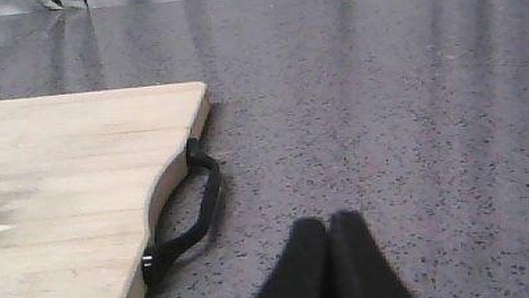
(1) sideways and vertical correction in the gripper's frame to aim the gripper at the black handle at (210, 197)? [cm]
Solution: Left 5.7 centimeters; down 8.7 centimeters
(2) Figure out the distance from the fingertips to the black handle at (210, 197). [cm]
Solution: About 20.1 centimeters
